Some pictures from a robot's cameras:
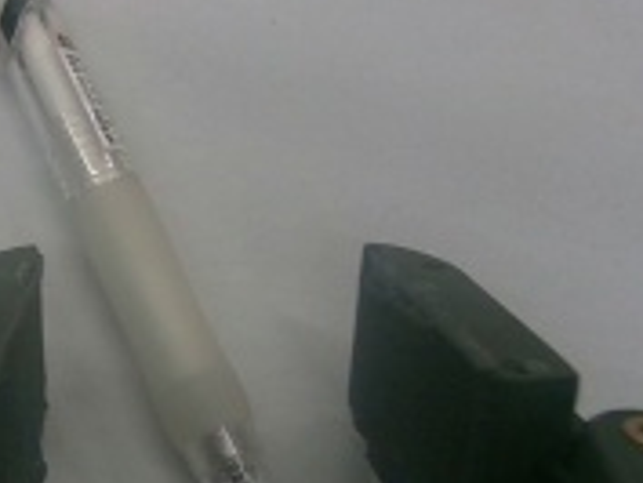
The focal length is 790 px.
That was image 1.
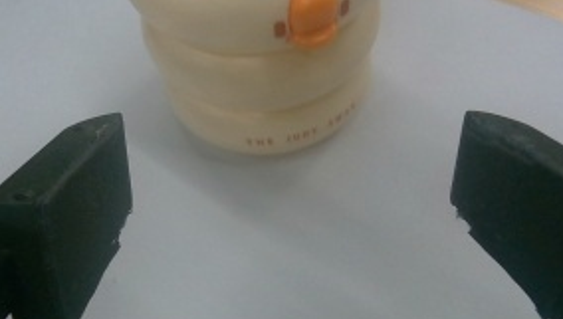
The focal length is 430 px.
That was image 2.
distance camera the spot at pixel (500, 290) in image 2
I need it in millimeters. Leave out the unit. 173
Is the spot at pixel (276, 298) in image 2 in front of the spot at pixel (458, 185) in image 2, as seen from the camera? no
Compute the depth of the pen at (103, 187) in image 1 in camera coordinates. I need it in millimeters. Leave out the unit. 116
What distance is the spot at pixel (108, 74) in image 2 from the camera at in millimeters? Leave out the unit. 235
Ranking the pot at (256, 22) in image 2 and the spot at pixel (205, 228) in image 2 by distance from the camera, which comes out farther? spot at pixel (205, 228) in image 2
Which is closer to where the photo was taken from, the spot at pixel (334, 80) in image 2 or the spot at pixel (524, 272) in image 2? spot at pixel (524, 272) in image 2
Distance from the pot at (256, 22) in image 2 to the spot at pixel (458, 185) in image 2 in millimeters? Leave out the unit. 76
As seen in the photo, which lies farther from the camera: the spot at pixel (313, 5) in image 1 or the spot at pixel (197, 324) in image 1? spot at pixel (313, 5) in image 1
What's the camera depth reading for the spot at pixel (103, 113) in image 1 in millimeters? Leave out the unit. 124
